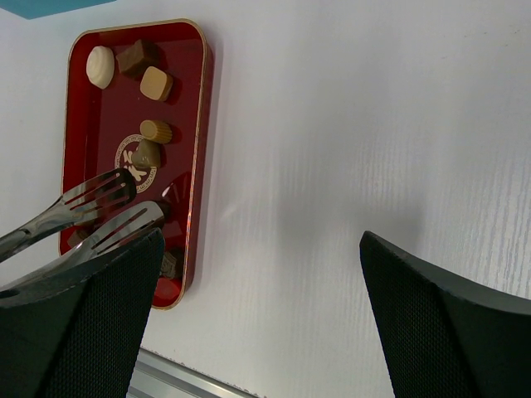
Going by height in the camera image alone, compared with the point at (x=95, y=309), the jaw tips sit higher.
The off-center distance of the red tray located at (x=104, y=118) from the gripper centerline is 16.0 cm to the left.
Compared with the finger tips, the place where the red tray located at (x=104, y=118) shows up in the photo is higher.
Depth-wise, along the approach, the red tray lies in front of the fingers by 18.4 cm.
